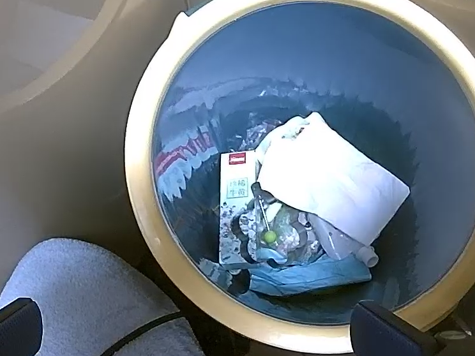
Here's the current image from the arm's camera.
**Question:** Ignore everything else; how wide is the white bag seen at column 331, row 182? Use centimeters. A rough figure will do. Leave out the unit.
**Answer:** 9

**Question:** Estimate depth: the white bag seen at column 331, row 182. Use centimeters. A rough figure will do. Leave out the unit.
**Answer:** 51

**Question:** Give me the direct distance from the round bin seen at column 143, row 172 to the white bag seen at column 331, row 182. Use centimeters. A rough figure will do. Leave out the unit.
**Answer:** 25

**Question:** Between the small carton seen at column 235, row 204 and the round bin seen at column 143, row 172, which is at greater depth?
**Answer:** small carton

